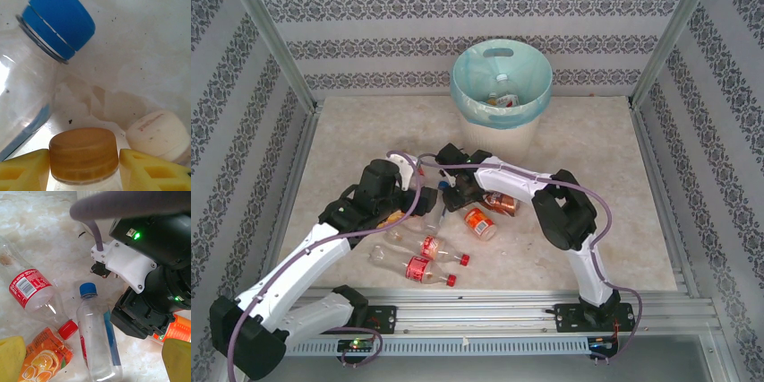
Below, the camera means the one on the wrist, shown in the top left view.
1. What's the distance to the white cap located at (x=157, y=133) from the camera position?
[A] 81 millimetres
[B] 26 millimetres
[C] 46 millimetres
[A]
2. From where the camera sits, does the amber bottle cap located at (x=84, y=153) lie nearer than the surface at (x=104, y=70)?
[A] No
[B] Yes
[B]
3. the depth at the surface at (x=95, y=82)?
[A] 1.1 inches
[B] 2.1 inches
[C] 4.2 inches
[C]
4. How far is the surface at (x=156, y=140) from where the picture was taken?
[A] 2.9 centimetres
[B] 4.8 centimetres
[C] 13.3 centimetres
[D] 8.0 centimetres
[D]
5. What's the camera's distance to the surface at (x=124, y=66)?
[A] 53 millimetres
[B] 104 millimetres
[B]
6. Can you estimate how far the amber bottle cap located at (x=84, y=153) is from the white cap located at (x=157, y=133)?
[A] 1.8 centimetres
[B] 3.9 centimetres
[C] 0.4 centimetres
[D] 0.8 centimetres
[B]
